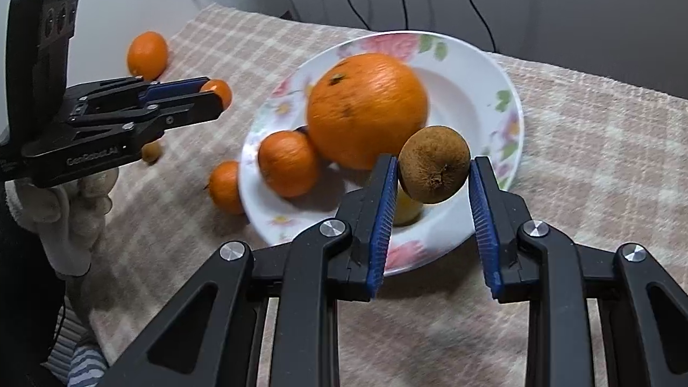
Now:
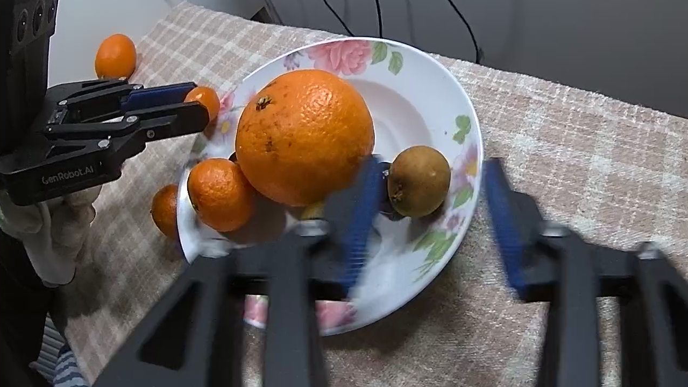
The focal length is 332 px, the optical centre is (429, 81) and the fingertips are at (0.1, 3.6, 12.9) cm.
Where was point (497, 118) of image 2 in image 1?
[527, 98]
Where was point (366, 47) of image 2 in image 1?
[413, 39]
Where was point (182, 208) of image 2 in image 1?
[246, 178]
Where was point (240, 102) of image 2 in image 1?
[297, 86]
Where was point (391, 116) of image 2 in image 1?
[437, 95]
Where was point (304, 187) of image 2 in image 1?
[377, 147]
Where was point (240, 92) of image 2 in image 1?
[296, 78]
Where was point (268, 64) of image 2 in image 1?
[319, 56]
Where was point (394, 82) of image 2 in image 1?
[439, 67]
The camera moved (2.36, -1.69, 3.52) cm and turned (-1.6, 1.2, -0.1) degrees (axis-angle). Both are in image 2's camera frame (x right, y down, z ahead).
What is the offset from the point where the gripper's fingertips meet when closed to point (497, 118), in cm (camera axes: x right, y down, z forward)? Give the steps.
Match in image 1: (527, 98)
Lens distortion: small
With the camera's turn undone = (527, 98) rotated by (1.6, -1.2, 0.1) degrees = (519, 89)
Disparity in y = 89 − 118 = -29 px
Pixels from centre = 89 − 81 = 8 px
Depth = (focal length × move down − pixels from centre × move ahead) ÷ disparity = (332 × (-1.69) − 8 × 3.52) ÷ (-29) = (-561.08 − 28.16) ÷ (-29) = -589.24 ÷ (-29) = 20.3 cm
Right of the camera = (x − centre x) × depth ÷ focal length = (497 − 429) × 20.3 ÷ 332 = 4.2 cm
Down from the camera = (y − centre y) × depth ÷ focal length = (118 − 81) × 20.3 ÷ 332 = 2.3 cm
From the fingertips = (right, down, depth) − fingertips = (4.2, 2.3, 20.3) − (0.1, 3.6, 12.9) = (4.1, -1.3, 7.4) cm
Would the fingertips close on that exact spot? no
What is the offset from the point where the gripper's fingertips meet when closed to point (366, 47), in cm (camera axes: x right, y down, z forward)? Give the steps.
Match in image 1: (413, 39)
Lens distortion: small
With the camera's turn undone = (413, 39) rotated by (1.6, -1.2, 0.1) degrees = (406, 29)
Disparity in x = 406 − 366 = 40 px
Pixels from centre = 406 − 429 = -23 px
Depth = (focal length × move right − pixels from centre × move ahead) ÷ disparity = (332 × 2.36 − (-23) × 3.52) ÷ 40 = (783.52 − (-80.96)) ÷ 40 = 864.48 ÷ 40 = 21.6 cm
Right of the camera = (x − centre x) × depth ÷ focal length = (366 − 429) × 21.6 ÷ 332 = -4.1 cm
Down from the camera = (y − centre y) × depth ÷ focal length = (47 − 81) × 21.6 ÷ 332 = -2.2 cm
From the fingertips = (right, down, depth) − fingertips = (-4.1, -2.2, 21.6) − (0.1, 3.6, 12.9) = (-4.2, -5.8, 8.7) cm
Would the fingertips close on that exact spot? no
